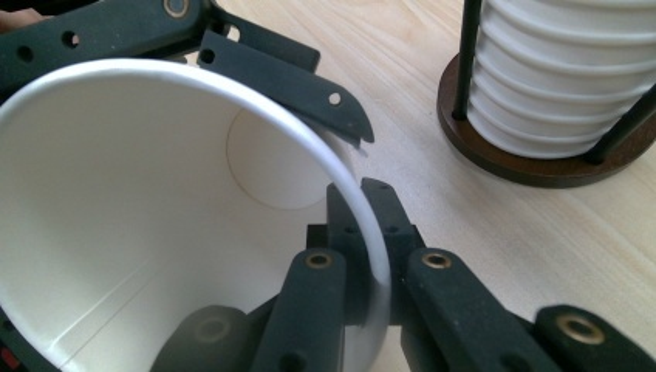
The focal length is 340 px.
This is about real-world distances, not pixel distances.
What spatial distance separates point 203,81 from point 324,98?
0.04m

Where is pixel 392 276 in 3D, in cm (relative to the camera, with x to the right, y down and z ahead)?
(1.5, 2.1, 7.8)

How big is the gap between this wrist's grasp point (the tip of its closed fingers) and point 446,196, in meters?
0.08

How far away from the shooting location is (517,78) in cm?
13.5

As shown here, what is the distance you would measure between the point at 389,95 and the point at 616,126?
4.63 inches

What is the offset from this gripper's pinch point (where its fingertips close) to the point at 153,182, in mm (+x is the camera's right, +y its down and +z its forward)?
(-78, -8, 21)

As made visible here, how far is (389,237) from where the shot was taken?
0.08 m

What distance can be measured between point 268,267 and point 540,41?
5.95 inches

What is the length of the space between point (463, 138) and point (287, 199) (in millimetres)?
99

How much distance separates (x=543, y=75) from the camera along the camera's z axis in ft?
0.41

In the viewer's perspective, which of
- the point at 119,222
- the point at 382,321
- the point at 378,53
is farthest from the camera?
the point at 378,53

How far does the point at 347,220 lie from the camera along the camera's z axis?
0.08 meters

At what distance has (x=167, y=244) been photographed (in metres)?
0.15

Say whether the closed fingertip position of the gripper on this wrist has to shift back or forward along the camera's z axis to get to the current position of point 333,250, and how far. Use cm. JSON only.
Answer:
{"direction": "back", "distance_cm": 3.3}

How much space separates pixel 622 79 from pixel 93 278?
0.660 feet

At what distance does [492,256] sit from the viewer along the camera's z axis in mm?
157

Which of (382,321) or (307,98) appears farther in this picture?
(307,98)

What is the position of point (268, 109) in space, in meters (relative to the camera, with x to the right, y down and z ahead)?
(-0.013, -0.017, 0.074)

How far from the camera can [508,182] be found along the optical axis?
0.567ft

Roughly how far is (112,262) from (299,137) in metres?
0.10

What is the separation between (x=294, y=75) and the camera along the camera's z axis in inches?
4.05

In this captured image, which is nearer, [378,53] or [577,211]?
[577,211]

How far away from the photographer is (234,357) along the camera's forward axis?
0.05 meters

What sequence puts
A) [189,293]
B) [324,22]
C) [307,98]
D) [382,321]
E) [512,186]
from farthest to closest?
[324,22] > [512,186] > [189,293] > [307,98] > [382,321]

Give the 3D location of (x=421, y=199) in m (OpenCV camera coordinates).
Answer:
(0.050, 0.007, 0.179)

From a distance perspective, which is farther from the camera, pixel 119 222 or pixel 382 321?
pixel 119 222

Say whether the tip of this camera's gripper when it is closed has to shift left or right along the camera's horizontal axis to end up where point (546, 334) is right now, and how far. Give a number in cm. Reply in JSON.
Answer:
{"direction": "right", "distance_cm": 2.7}
